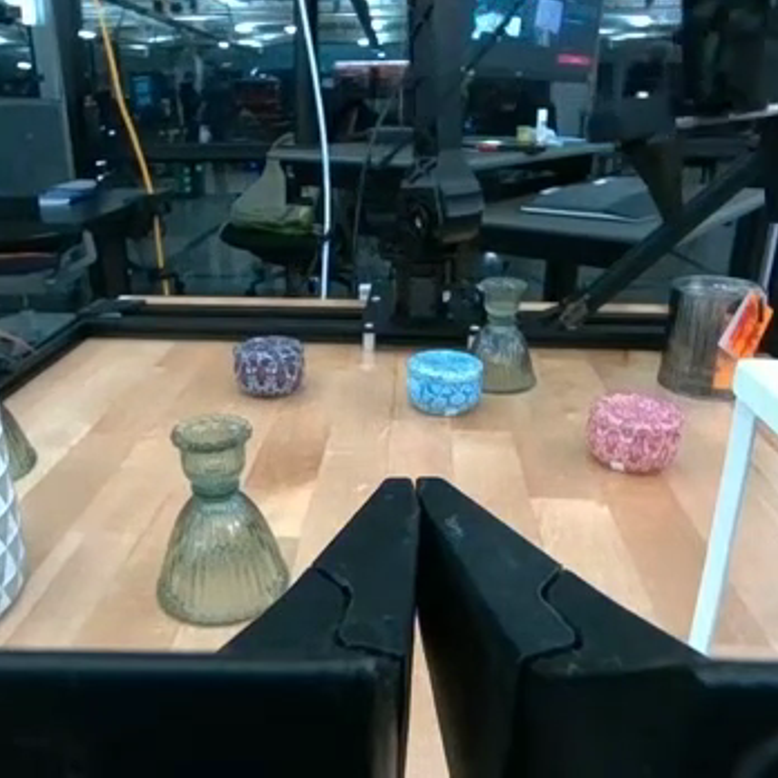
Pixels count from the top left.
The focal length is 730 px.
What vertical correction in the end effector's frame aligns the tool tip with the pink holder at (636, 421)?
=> You'd move 13.9 cm down.
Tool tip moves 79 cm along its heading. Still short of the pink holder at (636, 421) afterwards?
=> no
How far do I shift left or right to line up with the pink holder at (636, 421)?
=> Looks like 19.1 cm right.
